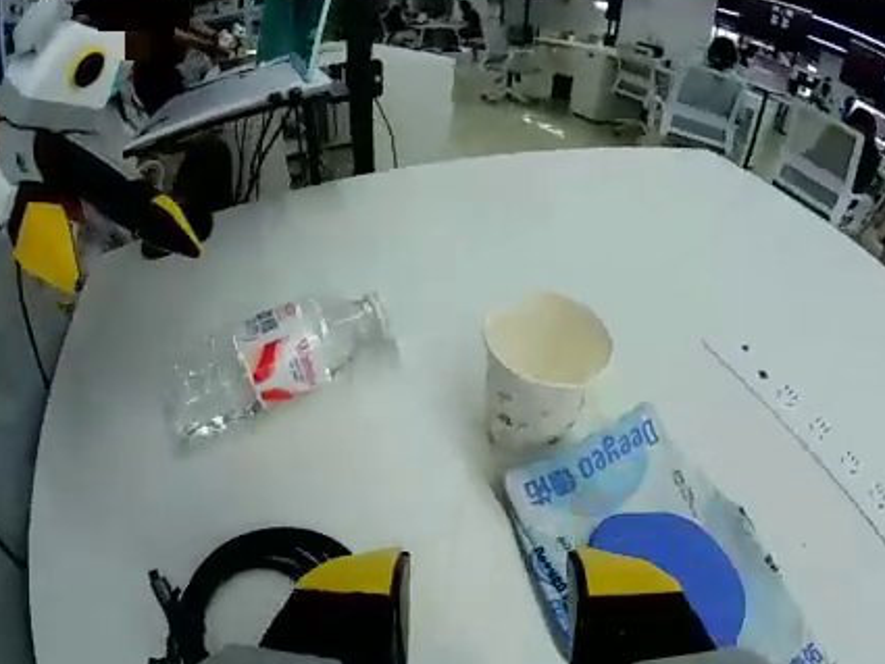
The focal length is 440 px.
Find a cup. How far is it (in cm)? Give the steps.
Position in the image: (546, 342)
Edges: (546, 294), (550, 444)
Apparent size = √((550 - 546)² + (444 - 294)²) = 150 px
Actual size ≈ 8.5 cm
Depth = focal length × actual size / apparent size = 440 × 8.5 / 150 = 24.9 cm
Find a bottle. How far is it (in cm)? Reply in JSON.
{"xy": [277, 356], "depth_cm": 24.9}
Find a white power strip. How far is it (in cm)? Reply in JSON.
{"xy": [838, 452], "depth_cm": 26.5}
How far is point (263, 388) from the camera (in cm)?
24.9
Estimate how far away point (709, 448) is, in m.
0.27
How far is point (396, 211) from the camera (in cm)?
48.8
